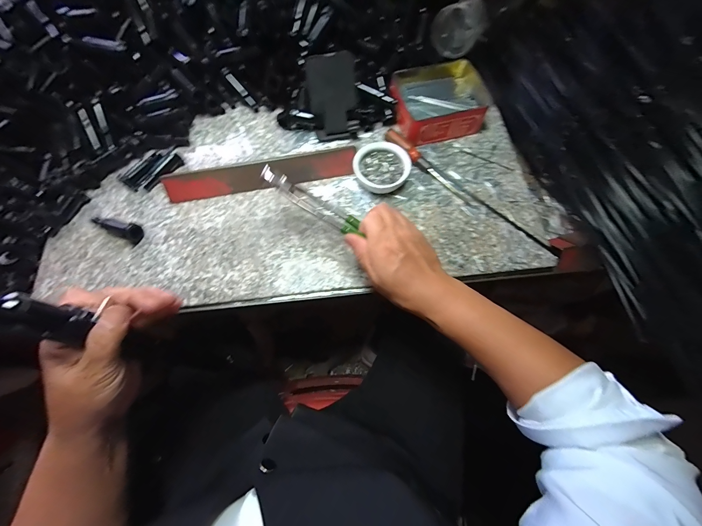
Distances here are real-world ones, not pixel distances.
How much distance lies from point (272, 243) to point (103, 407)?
0.225 meters

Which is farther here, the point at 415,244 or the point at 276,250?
the point at 276,250

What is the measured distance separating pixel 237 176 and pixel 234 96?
0.158 metres

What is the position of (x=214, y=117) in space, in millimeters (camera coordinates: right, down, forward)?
(-213, -227, 469)

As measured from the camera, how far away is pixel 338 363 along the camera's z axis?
1040 millimetres

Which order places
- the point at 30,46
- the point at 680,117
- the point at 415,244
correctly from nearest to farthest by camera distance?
the point at 415,244 → the point at 680,117 → the point at 30,46

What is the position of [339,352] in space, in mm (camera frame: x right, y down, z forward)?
(-40, 307, 1033)

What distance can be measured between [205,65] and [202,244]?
25.9cm

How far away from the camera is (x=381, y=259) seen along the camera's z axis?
0.302 m

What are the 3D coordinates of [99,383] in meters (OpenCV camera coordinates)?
(-0.192, 0.092, 0.230)

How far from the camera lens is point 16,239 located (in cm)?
37.8

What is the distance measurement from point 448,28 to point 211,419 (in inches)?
28.52

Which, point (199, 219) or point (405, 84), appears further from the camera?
point (405, 84)

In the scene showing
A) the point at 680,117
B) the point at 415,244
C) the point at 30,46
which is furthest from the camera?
the point at 30,46

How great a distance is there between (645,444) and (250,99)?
1.907ft

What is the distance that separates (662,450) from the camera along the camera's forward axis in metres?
0.219

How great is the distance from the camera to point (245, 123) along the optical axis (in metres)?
0.468

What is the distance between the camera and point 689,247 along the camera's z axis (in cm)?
34.3

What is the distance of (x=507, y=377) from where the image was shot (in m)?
0.271

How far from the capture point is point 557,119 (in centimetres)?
42.0

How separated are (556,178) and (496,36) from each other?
11.63 inches

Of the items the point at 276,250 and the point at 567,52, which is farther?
the point at 567,52

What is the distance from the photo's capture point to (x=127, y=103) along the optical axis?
41.5 cm
